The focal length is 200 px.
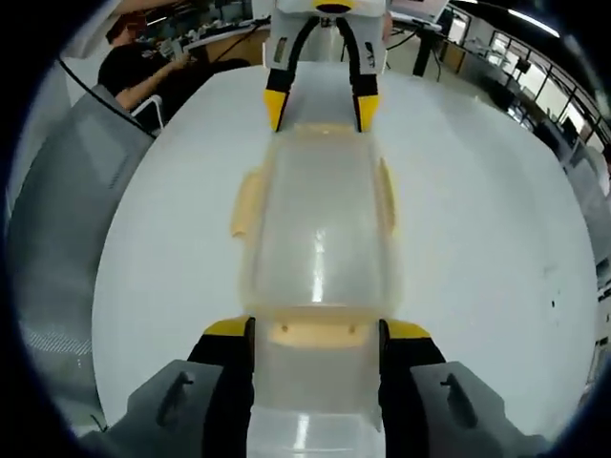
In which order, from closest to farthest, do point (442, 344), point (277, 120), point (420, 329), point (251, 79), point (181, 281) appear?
point (420, 329)
point (442, 344)
point (181, 281)
point (277, 120)
point (251, 79)

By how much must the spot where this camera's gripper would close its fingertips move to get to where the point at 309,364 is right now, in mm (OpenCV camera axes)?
(-14, 32, -15)

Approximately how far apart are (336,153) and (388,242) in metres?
0.100

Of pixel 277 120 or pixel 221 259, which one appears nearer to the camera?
pixel 221 259

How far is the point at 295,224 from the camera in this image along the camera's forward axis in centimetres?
15.3

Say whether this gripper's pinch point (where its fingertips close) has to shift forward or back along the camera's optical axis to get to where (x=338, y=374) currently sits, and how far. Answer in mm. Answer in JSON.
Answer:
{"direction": "back", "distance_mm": 19}

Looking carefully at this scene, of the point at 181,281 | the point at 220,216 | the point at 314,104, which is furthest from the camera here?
the point at 314,104

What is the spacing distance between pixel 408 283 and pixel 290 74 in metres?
0.204

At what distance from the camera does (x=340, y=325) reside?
0.123m

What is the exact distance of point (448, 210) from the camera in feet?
0.526

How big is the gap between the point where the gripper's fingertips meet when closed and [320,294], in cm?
1.6

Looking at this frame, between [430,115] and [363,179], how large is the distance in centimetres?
19.5

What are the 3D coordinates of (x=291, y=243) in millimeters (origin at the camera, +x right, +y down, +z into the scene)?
(-16, 8, 147)

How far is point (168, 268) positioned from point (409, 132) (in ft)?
0.969

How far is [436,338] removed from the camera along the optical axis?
0.377ft

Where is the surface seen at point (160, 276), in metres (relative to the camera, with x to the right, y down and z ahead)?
(-0.132, 0.038, 0.136)

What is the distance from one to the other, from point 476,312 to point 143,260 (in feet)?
1.001

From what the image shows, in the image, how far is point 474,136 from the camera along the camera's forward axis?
0.221 metres

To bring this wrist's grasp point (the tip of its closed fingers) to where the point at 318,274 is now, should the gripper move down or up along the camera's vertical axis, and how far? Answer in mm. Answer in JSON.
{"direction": "up", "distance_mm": 26}

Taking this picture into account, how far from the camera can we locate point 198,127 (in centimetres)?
22.1

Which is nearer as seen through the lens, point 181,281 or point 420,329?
point 420,329

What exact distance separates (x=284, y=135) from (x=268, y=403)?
243mm

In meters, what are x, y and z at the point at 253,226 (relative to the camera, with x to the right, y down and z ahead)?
(-0.047, -0.004, 0.153)

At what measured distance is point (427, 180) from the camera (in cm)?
17.4

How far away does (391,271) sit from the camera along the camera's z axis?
5.43 inches

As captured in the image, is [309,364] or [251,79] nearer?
[309,364]

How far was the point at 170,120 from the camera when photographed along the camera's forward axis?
0.242 meters
